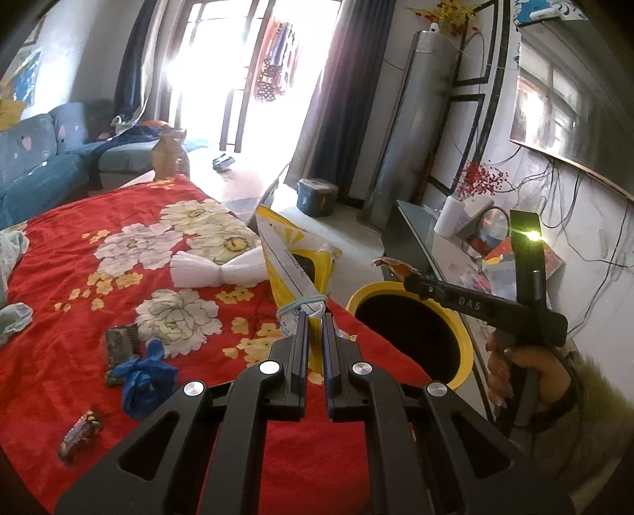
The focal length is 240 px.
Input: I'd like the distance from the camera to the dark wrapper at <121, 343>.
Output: 18.3 cm
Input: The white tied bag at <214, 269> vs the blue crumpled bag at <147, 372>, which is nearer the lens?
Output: the blue crumpled bag
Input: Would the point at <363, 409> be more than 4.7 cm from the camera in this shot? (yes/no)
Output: yes
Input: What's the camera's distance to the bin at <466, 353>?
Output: 38.0 cm
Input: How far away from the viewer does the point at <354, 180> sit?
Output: 213.7 cm
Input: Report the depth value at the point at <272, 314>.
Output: 29.2 cm
